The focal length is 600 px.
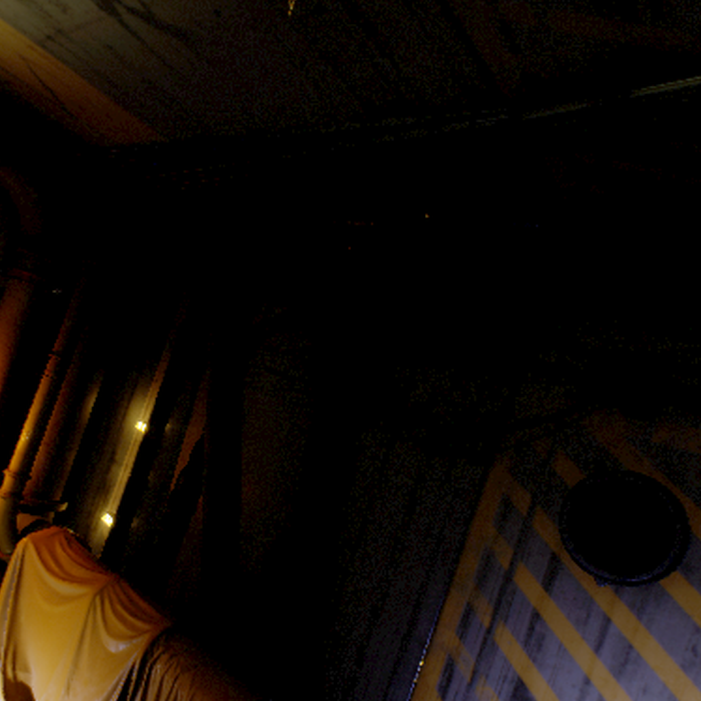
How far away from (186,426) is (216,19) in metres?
4.82

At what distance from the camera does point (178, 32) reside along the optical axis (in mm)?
4511

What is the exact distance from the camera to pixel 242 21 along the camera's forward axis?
4.18m

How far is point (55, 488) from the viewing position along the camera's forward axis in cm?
735

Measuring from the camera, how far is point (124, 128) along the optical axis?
658cm

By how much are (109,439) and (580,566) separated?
639 centimetres

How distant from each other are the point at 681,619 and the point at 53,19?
21.5ft

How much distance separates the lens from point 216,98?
533 cm

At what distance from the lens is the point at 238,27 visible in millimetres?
4256

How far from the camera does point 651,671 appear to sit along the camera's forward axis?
4357mm

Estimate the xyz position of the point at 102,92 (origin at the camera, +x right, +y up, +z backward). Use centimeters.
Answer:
(-252, 255, -587)

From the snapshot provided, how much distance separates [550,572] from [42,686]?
5.09m

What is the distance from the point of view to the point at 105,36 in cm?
483

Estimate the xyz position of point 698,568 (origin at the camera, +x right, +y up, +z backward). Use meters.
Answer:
(2.32, -1.52, -4.43)

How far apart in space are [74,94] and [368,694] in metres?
6.58

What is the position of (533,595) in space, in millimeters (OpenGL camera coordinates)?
(1389, -1954, -4877)

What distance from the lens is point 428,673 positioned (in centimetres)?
507
